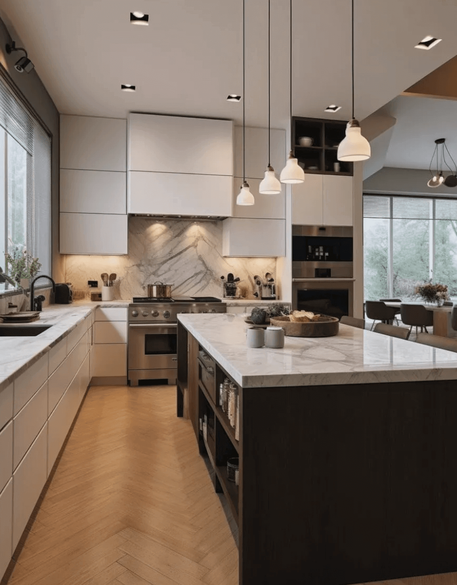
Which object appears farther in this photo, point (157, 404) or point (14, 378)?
point (157, 404)

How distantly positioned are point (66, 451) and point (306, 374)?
6.89 feet

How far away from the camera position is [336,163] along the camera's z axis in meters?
5.26

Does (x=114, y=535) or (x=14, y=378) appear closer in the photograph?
(x=14, y=378)

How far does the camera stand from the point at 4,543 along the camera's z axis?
5.12 feet

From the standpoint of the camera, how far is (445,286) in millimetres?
7047

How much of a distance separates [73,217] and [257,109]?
2247 millimetres

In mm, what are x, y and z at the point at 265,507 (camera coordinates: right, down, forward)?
(125, 733, 1573)

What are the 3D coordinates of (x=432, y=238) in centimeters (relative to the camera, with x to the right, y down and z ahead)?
(419, -111, 948)

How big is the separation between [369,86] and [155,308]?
2.96 m

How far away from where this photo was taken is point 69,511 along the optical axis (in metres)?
2.26

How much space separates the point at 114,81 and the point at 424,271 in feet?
24.4

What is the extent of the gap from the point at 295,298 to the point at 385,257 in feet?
15.7

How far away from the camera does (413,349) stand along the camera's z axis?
82.8 inches

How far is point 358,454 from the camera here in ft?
5.43

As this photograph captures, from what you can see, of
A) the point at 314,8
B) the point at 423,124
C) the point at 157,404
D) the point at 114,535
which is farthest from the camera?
the point at 423,124

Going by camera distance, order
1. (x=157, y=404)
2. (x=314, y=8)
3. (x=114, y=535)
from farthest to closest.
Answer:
(x=157, y=404) → (x=314, y=8) → (x=114, y=535)

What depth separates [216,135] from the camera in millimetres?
5062

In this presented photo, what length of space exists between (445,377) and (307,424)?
547 millimetres

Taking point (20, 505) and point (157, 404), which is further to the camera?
point (157, 404)

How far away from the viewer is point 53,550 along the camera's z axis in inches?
76.1

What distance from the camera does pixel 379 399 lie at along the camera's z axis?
1.66 meters

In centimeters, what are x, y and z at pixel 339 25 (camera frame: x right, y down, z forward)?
(77, -185, 322)
